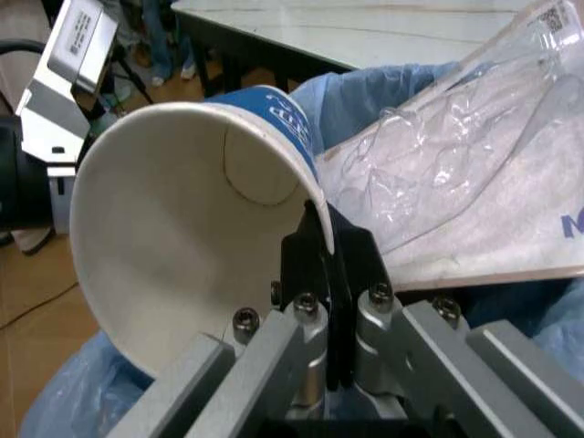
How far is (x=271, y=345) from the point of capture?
7.4 centimetres

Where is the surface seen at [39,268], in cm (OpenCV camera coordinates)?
(-114.4, 17.2, 132.6)

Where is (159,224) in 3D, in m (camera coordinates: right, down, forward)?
(-0.070, 0.002, 0.156)

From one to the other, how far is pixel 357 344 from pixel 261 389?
4.0 cm

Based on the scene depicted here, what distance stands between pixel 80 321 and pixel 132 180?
1263mm

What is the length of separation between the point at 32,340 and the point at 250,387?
1.447 m

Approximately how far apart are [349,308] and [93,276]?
0.111 meters

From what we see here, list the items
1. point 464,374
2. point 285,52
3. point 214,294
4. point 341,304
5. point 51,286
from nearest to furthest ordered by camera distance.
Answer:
point 464,374 → point 341,304 → point 214,294 → point 285,52 → point 51,286

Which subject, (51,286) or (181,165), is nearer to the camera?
(181,165)

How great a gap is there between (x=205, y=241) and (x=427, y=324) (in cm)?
13.4

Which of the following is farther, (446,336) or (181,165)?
(181,165)

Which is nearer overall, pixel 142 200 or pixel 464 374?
pixel 464 374

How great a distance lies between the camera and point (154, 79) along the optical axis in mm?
2580

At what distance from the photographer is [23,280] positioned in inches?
51.15

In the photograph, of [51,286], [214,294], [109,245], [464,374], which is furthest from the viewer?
[51,286]

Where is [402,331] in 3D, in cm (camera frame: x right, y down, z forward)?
(3.1, 2.3, 8.0)

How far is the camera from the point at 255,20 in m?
0.516

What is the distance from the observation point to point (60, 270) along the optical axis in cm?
130.1

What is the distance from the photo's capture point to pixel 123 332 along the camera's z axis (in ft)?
0.458

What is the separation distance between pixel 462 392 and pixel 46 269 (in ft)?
5.590

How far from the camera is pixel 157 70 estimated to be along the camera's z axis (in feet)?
8.452

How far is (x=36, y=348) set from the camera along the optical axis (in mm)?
1074

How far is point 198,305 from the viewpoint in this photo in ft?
0.545
